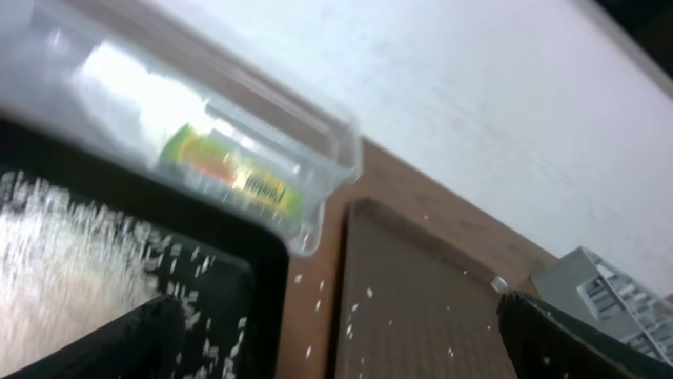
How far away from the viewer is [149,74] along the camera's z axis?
0.33 m

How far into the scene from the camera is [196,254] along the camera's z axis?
0.856 ft

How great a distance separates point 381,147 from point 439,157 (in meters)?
0.11

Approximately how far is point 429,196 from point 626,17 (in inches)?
15.84

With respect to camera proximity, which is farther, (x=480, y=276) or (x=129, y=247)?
(x=480, y=276)

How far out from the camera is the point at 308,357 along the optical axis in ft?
0.84

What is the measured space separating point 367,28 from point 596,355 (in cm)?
54.6

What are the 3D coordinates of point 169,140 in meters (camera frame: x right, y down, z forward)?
(-0.149, -0.043, 0.297)

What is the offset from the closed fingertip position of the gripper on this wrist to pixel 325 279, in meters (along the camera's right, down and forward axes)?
(-0.012, 0.051, 0.228)

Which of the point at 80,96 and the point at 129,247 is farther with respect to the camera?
the point at 80,96

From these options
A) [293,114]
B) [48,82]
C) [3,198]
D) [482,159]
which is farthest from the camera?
[482,159]

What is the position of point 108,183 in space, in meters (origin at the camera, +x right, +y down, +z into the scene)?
(-0.163, -0.005, 0.239)

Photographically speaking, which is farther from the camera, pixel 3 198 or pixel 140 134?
pixel 140 134

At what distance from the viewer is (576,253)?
1.885 feet

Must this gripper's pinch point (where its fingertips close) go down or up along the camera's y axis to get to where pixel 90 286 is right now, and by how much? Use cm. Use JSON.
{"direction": "down", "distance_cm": 2.4}

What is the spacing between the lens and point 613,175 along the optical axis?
0.67 metres

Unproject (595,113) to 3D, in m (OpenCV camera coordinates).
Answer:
(0.456, -0.137, 0.602)

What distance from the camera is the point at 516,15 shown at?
516 mm

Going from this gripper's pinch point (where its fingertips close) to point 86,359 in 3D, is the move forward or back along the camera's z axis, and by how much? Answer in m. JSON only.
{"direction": "back", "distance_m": 0.032}

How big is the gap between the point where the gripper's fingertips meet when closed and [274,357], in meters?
0.14

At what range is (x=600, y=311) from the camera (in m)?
0.50

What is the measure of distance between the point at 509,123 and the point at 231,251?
546mm

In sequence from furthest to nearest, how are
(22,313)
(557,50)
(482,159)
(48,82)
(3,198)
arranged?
(482,159) > (557,50) > (48,82) > (3,198) > (22,313)

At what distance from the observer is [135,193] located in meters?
0.24

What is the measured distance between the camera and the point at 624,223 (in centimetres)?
74.0

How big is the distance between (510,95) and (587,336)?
605 mm

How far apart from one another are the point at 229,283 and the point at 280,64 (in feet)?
1.35
